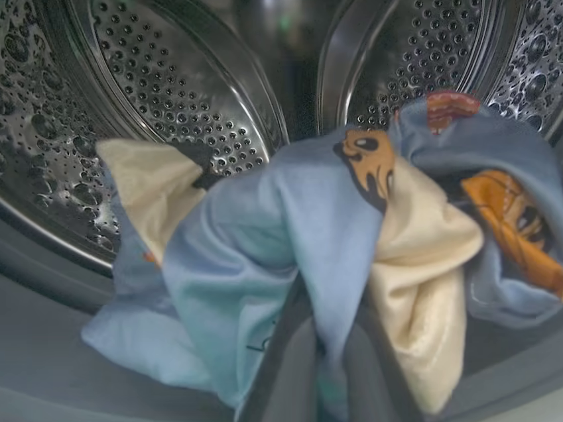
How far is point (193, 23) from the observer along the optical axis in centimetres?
39.4

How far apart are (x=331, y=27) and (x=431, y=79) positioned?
0.441ft

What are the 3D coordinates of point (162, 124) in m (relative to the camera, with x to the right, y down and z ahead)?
(-0.154, -0.113, 0.452)

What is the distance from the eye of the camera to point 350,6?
0.355m

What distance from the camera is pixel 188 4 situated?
1.260ft

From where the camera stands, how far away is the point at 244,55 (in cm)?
40.3

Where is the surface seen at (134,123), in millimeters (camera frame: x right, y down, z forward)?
(-187, -112, 444)

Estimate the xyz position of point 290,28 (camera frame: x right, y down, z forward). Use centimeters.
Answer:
(1.1, -20.8, 37.6)

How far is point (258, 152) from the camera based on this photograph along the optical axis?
1.495 ft

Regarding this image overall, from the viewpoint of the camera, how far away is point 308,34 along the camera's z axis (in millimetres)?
376

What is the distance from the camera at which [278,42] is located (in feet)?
1.271

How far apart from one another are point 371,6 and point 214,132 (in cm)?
24.3

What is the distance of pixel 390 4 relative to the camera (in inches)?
13.65

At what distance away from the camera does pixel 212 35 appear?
15.67 inches
